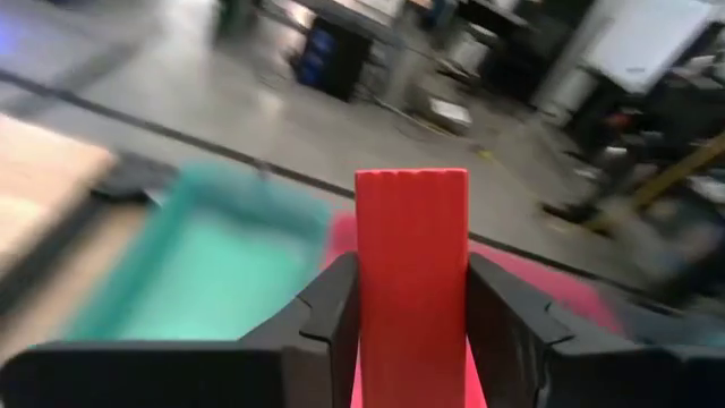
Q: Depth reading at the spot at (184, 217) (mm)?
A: 325
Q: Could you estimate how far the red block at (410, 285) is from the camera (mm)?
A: 95
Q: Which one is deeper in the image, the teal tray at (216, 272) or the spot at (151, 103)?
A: spot at (151, 103)
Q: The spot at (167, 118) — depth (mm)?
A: 1661
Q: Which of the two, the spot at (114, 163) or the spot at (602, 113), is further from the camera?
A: spot at (602, 113)
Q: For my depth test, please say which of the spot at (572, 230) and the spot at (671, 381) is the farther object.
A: spot at (572, 230)
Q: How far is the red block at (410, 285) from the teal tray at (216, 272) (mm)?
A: 261
